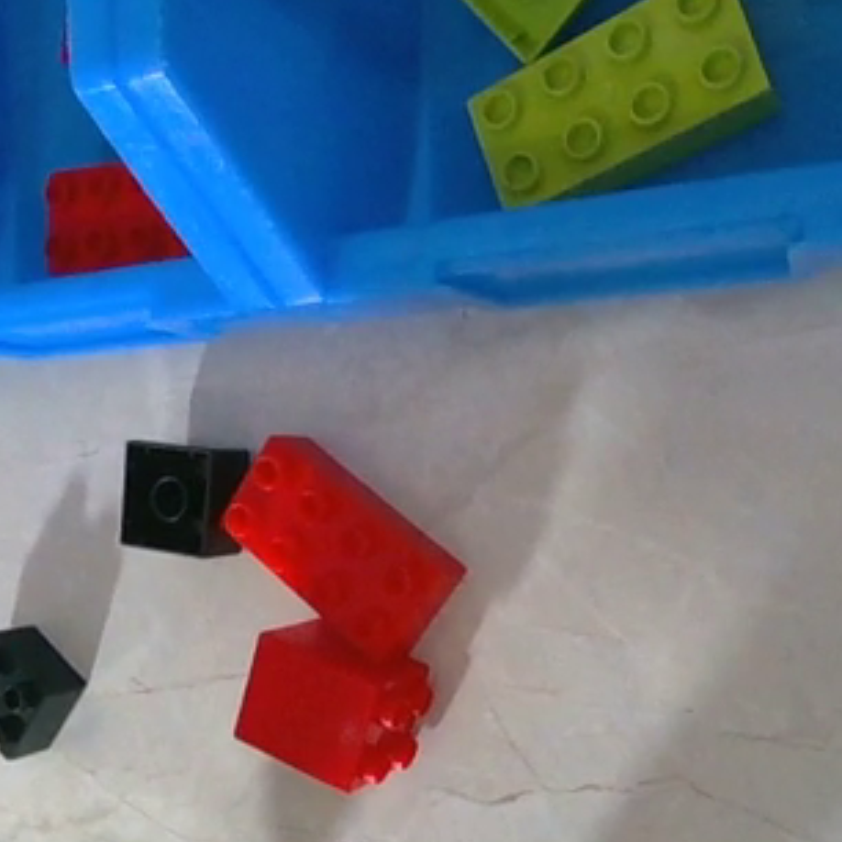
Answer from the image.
Quick check: the lime-green brick at pixel 667,78 wider than 2 centimeters? Yes.
What is the true length of the lime-green brick at pixel 667,78, not its size in pixels? Answer in a sentence. It's about 6.3 centimeters long.
